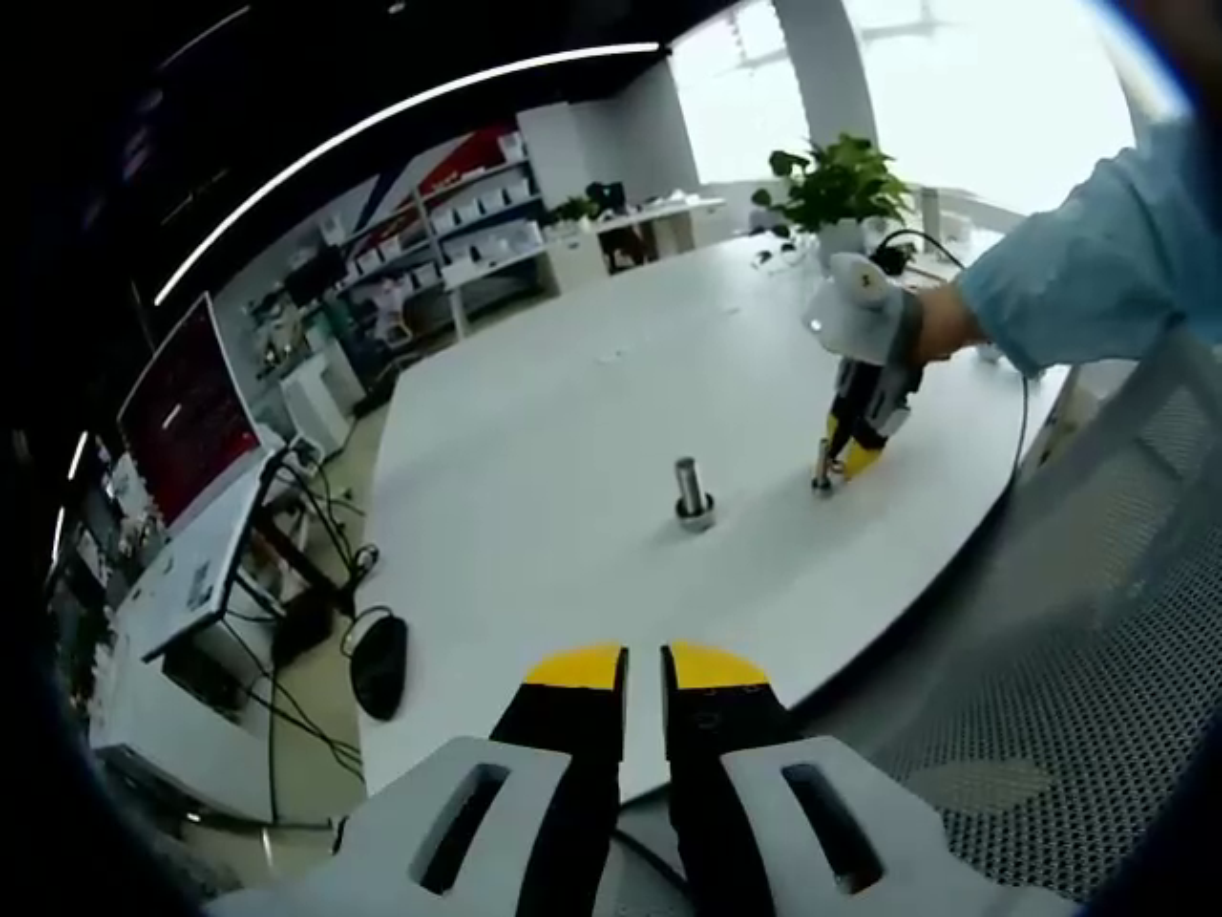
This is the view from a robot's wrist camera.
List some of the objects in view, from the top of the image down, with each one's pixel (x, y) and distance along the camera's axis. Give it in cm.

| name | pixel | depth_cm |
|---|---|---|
| green potted plant | [831, 190] | 72.1 |
| green potted plant | [573, 211] | 281.1 |
| white desk | [676, 235] | 323.1 |
| white desk | [629, 459] | 46.9 |
| black computer mouse | [377, 661] | 29.9 |

